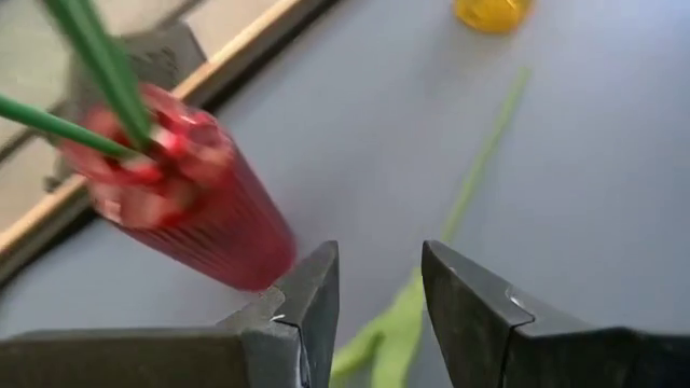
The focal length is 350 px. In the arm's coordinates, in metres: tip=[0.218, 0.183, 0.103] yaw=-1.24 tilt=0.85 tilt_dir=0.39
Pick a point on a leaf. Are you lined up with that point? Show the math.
Leaf: pixel (394, 322)
Going straight down, the gripper lands at: (378, 318)
Offset right in the picture ~ 0.009 m
Offset up in the picture ~ -0.002 m
Picture right, in the arm's axes = (cos(yaw), sin(yaw)) = (cos(-1.24), sin(-1.24)) = (0.325, -0.946)
Picture up, in the arm's axes = (-sin(yaw), cos(yaw)) = (0.946, 0.325)
Move = offset right * picture right + offset up * picture up = 0.009 * (0.325, -0.946) + (-0.002) * (0.946, 0.325) = (0.001, -0.009) m
New position = tip + move = (0.218, 0.183) + (0.001, -0.009) = (0.219, 0.174) m
Length of the move = sqrt(0.001**2 + (-0.009)**2) = 0.009 m
Lined up (within 0.02 m)? 0.009 < 0.02, so yes
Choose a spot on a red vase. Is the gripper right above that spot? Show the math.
Red vase: pixel (184, 194)
Going straight down, the gripper lands at: (378, 318)
Offset right in the picture ~ -0.062 m
Offset up in the picture ~ 0.019 m
Picture right, in the arm's axes = (cos(yaw), sin(yaw)) = (cos(-1.24), sin(-1.24)) = (0.325, -0.946)
Picture up, in the arm's axes = (-sin(yaw), cos(yaw)) = (0.946, 0.325)
Move = offset right * picture right + offset up * picture up = -0.062 * (0.325, -0.946) + 0.019 * (0.946, 0.325) = (-0.002, 0.065) m
New position = tip + move = (0.218, 0.183) + (-0.002, 0.065) = (0.216, 0.248) m
Length of the move = sqrt((-0.002)**2 + 0.065**2) = 0.065 m
Lined up (within 0.02 m)? 0.065 >= 0.02, so no
